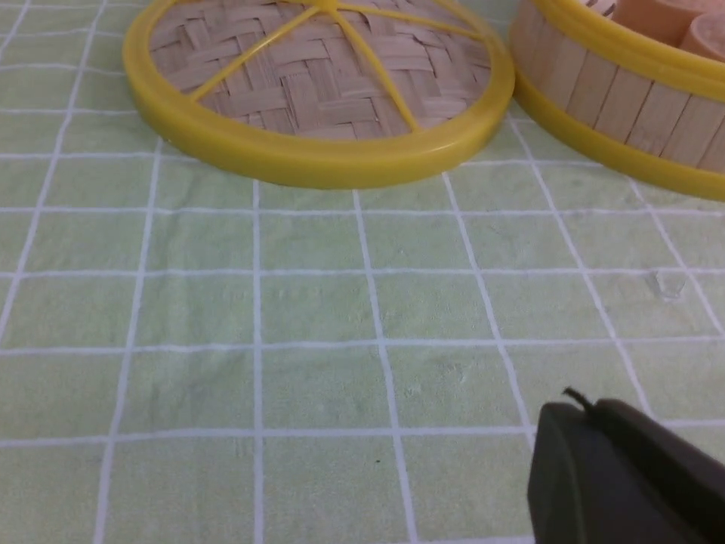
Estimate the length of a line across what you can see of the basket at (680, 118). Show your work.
True size ≈ 6.5 cm
Opposite edges: (628, 174), (680, 49)
Size in pixels = √((680 - 628)² + (174 - 49)²) = 135 px
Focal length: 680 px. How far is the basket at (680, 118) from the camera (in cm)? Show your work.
Depth = focal length × true size / size in pixels = 680 × 6.5 / 135 = 32.7 cm
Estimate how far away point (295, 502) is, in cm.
21.3
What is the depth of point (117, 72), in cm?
38.7
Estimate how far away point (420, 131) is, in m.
0.339
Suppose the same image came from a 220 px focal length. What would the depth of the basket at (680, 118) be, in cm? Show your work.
Depth = focal length × true size / size in pixels = 220 × 6.5 / 135 = 10.6 cm
